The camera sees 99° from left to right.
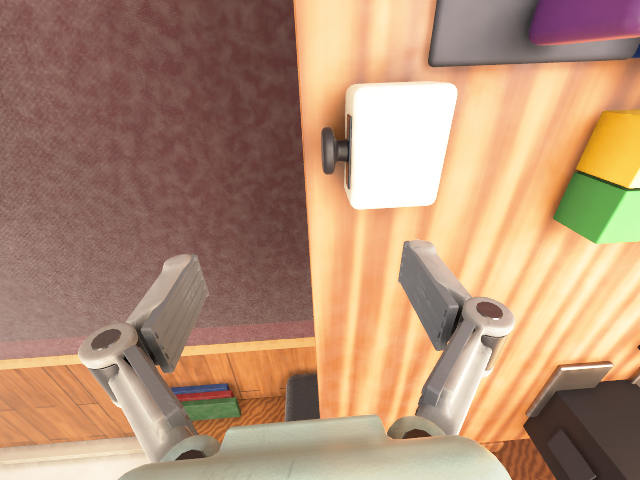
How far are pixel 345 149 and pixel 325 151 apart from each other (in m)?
0.02

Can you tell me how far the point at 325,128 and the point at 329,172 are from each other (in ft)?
0.12

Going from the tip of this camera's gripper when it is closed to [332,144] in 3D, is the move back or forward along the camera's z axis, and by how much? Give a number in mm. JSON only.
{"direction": "forward", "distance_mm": 87}

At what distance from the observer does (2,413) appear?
1.77 meters

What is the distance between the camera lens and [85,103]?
34.41 inches

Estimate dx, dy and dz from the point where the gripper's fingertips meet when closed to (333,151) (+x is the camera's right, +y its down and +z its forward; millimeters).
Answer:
(19, -85, 88)

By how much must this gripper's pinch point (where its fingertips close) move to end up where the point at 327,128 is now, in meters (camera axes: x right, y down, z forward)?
(0.014, -0.106, 0.093)

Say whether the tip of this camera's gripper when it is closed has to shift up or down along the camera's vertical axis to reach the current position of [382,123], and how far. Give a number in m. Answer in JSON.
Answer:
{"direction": "up", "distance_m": 0.102}

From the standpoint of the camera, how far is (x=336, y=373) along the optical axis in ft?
1.53

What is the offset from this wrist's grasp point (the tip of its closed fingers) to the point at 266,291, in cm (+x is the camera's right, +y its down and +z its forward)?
(-25.2, 23.7, 119.8)

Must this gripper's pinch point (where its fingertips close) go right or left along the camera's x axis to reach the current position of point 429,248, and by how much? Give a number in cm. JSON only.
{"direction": "right", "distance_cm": 5.7}

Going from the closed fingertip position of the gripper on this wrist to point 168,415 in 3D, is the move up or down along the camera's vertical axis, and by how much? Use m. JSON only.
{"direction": "down", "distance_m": 0.029}

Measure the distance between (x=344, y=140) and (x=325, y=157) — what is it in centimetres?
2.6

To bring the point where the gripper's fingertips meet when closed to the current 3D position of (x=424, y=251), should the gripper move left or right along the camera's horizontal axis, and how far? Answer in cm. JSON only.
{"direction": "right", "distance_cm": 5.4}

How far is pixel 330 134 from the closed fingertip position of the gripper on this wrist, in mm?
134

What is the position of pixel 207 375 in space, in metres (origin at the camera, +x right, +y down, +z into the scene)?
(-0.695, 0.837, 1.698)

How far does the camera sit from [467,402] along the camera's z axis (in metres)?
0.07

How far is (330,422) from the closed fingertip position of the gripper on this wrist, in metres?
0.08

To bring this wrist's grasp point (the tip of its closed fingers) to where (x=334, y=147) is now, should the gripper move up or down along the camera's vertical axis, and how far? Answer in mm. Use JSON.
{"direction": "up", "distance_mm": 89}

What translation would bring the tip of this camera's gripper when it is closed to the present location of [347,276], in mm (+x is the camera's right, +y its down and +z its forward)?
(44, 34, 220)
